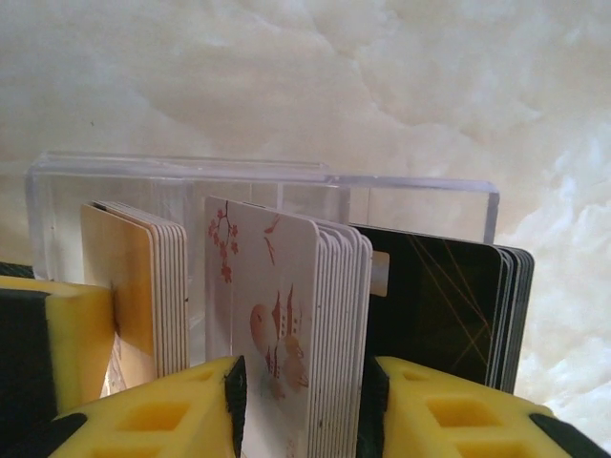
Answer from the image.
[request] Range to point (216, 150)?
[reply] 12.8 centimeters.
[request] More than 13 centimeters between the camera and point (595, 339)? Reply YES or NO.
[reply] YES.
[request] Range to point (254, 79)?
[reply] 12.7 centimeters.
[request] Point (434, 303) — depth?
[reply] 8.1 centimeters.
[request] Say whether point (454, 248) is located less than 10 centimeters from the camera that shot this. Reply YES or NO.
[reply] YES.
